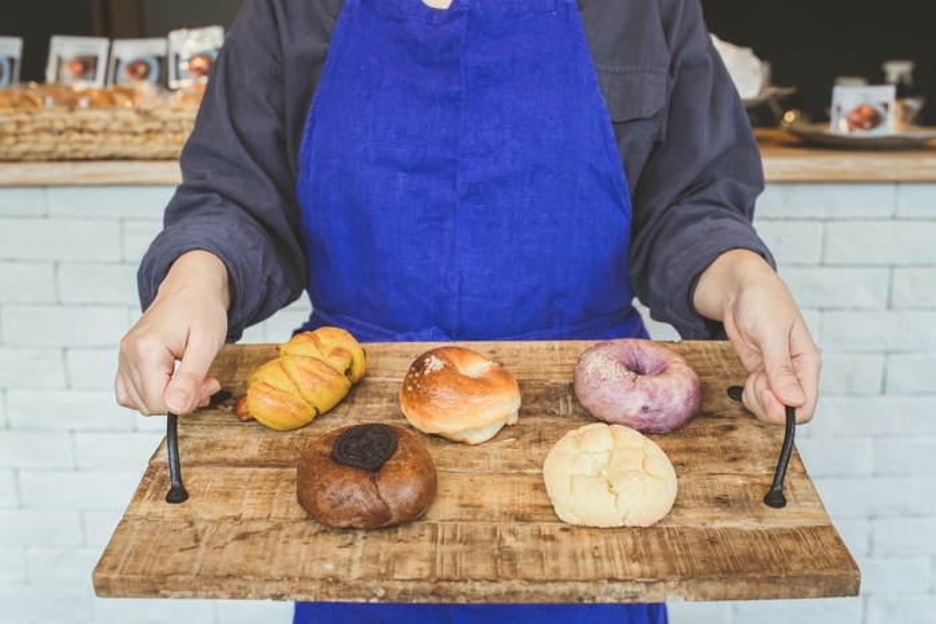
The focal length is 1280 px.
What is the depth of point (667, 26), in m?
1.137
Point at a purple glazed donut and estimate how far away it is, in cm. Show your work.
Location: (637, 385)
Opposite edges: (575, 369), (699, 400)
Size in pixels = √((699 − 575)² + (400 − 369)²) = 128 px
Actual size ≈ 10.0 cm
Depth = focal length × actual size / size in pixels = 1280 × 10.0 / 128 = 100.0 cm
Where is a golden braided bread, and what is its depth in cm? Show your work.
Location: (302, 378)
Opposite edges: (241, 418), (357, 342)
Size in pixels = √((357 − 241)² + (418 − 342)²) = 139 px
Actual size ≈ 11.0 cm
Depth = focal length × actual size / size in pixels = 1280 × 11.0 / 139 = 101.3 cm
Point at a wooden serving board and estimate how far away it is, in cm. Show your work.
Location: (474, 507)
Opposite edges: (126, 512), (821, 507)
Size in pixels = √((821 − 126)² + (512 − 507)²) = 695 px
Actual size ≈ 47.8 cm
Depth = focal length × actual size / size in pixels = 1280 × 47.8 / 695 = 88.0 cm
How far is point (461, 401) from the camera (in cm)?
96.4
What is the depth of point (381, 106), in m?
1.120
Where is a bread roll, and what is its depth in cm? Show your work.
Location: (609, 477)
Opposite edges: (543, 466), (675, 488)
Size in pixels = √((675 − 543)² + (488 − 466)²) = 134 px
Actual size ≈ 9.4 cm
Depth = focal length × actual size / size in pixels = 1280 × 9.4 / 134 = 89.8 cm
